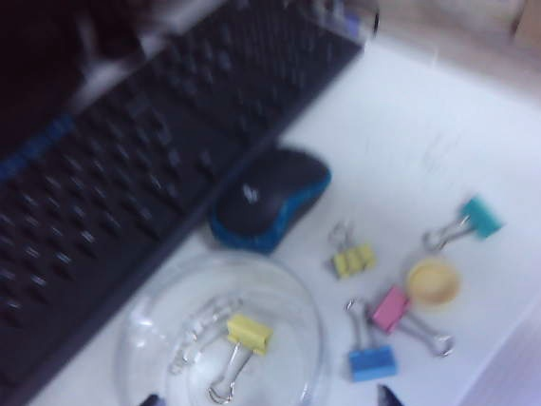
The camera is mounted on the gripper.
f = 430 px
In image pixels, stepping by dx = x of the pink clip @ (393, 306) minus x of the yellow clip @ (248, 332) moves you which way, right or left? right
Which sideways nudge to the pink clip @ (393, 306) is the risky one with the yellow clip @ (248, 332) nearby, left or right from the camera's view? left
